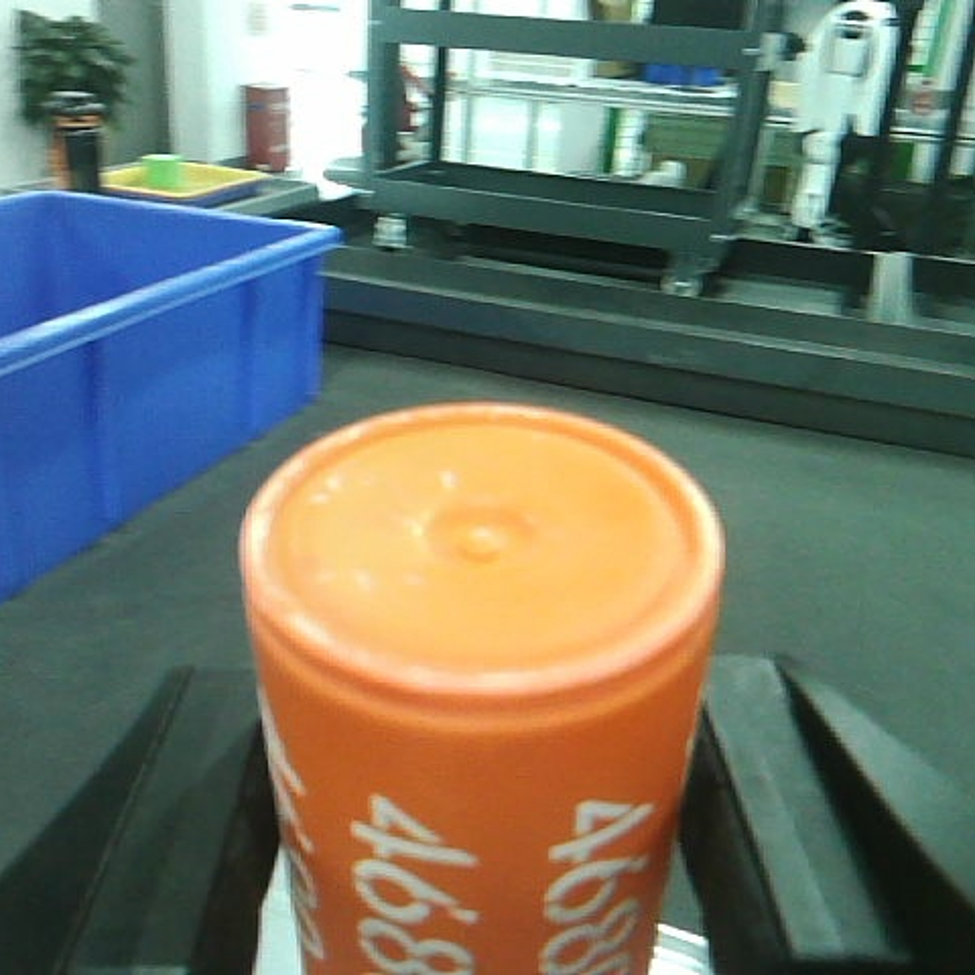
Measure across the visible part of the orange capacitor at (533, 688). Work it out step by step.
Actual size ≈ 4.0 cm
Edges: (261, 688), (699, 688)
Size in pixels = 699 − 261 = 438 px
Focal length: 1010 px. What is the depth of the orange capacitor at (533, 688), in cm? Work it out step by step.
Distance = focal length × actual size ÷ size in pixels = 1010 × 4.0 ÷ 438 = 9.2 cm
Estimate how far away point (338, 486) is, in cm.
10.5
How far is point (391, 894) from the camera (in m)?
0.095
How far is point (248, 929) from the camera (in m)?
0.095
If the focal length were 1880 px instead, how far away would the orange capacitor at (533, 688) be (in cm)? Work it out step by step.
Distance = focal length × actual size ÷ size in pixels = 1880 × 4.0 ÷ 438 = 17.2 cm
